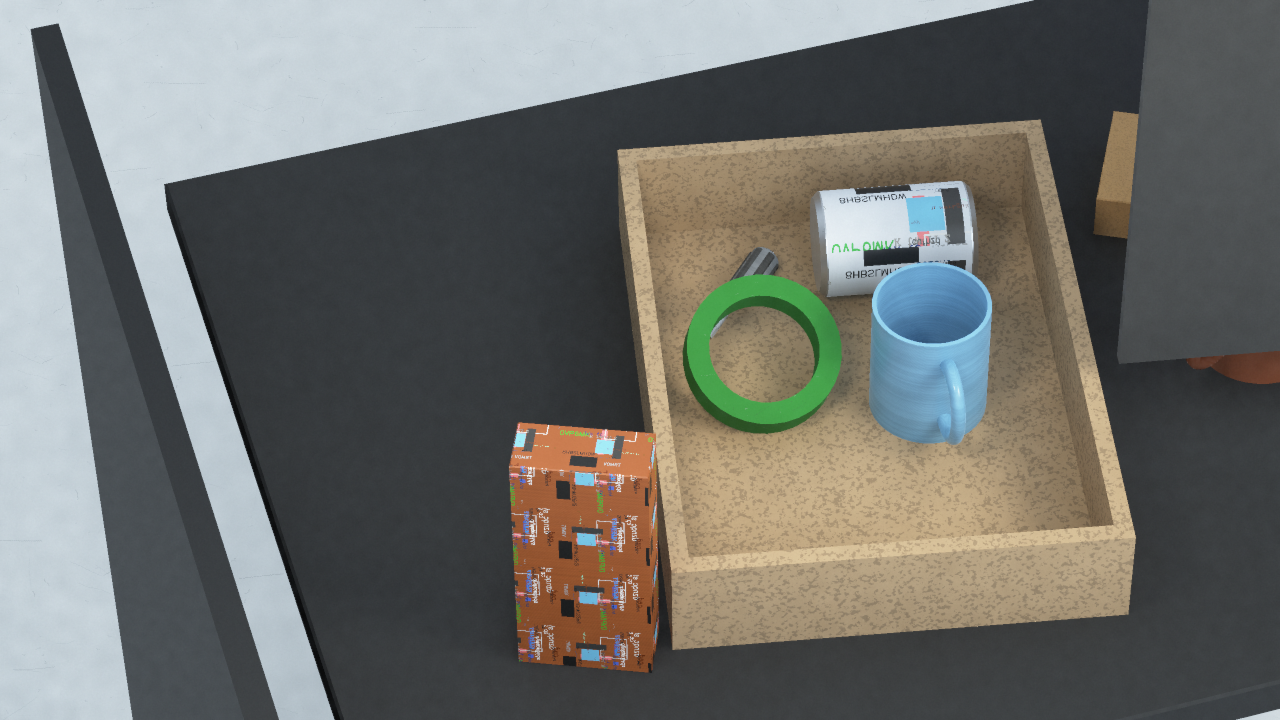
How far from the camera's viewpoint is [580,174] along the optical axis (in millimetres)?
3211

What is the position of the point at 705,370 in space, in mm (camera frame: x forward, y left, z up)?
(3005, -44, -7)

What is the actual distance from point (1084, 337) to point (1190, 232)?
159mm

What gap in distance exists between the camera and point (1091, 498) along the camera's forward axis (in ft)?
9.675

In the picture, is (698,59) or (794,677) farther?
(698,59)

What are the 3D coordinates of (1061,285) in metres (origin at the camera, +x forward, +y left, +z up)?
(3.017, -0.287, 0.051)

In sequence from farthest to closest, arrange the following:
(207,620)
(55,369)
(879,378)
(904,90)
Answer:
(55,369) → (904,90) → (879,378) → (207,620)

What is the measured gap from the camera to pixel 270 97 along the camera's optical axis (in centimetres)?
462.9

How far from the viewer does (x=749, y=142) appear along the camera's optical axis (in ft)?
10.242

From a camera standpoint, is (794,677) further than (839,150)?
No

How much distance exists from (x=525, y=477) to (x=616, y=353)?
1.107 ft

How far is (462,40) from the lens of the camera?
4.688 m

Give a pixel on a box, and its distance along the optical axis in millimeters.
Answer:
[585, 546], 2798 millimeters

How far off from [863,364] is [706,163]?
0.185 metres

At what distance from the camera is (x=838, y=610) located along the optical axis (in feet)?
9.447

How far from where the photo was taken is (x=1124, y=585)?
288.7 cm

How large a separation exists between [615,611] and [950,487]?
27.9 cm

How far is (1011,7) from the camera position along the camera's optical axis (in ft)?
10.934

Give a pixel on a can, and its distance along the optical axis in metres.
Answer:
[889,233], 3.065 metres
